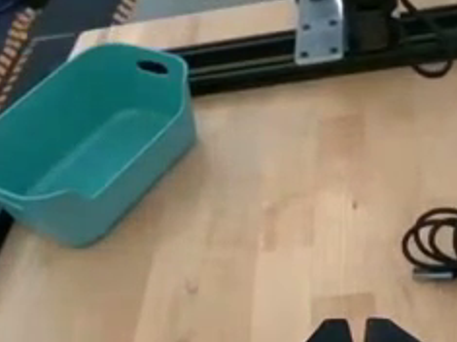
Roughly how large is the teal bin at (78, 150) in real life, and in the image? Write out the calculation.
Physical size ~ 21.3 cm
Edges: (12, 214), (171, 54)
Size in the image = sqrt((171 - 12)**2 + (214 - 54)**2) = 226 px
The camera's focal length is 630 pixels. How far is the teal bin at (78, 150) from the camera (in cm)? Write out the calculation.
Distance = focal length * physical size / size in the image = 630 * 21.3 / 226 = 59.4 cm
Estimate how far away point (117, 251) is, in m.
0.555
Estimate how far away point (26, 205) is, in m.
0.522
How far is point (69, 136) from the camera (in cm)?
64.5
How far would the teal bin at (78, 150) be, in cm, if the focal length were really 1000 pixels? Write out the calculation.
Distance = focal length * physical size / size in the image = 1000 * 21.3 / 226 = 94.2 cm
